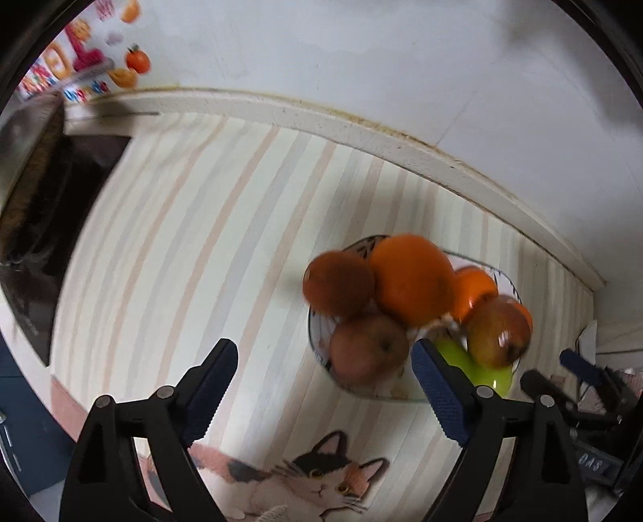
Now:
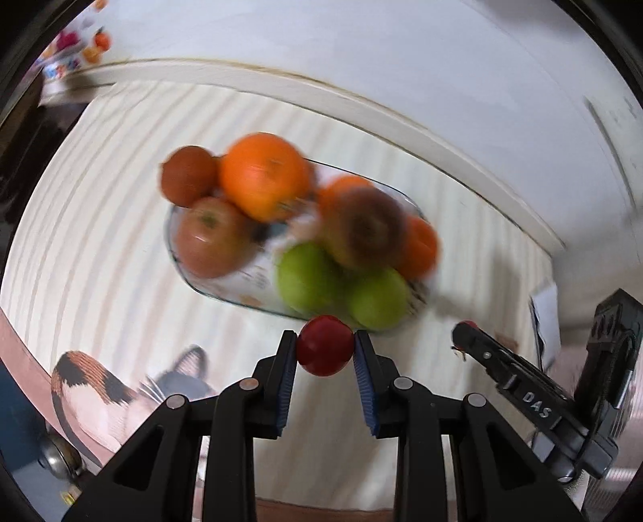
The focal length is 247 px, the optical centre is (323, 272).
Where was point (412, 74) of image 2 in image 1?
[518, 153]
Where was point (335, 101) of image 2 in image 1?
[441, 168]
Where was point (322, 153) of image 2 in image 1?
[434, 229]
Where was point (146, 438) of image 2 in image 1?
on the gripper
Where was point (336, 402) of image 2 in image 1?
[444, 449]
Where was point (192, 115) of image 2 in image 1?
[286, 172]
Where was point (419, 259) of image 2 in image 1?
hidden
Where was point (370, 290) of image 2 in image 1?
[492, 376]
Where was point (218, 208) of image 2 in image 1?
[390, 332]
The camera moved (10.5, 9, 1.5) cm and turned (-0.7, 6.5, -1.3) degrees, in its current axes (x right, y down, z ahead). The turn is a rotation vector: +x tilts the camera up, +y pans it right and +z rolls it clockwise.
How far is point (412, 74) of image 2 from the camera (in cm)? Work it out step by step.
In image 1: (518, 153)
Lens distortion: too large to triangulate
Depth ≈ 19.9 cm
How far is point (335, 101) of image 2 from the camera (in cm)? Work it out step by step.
In image 1: (441, 168)
Lens distortion: too large to triangulate
Depth ≈ 26.3 cm
